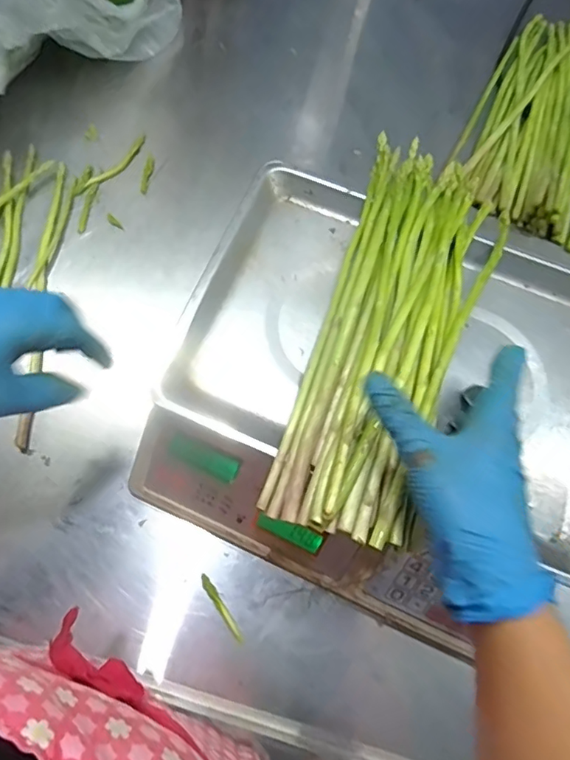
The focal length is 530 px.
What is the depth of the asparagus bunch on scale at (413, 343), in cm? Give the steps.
Edges: (452, 161), (327, 532)
Physical size: about 29.2 cm
Size in pixels = sqrt((452 - 327)^2 + (532 - 161)^2) = 391 px
Distance = focal length * physical size / size in pixels = 530 * 29.2 / 391 = 39.6 cm
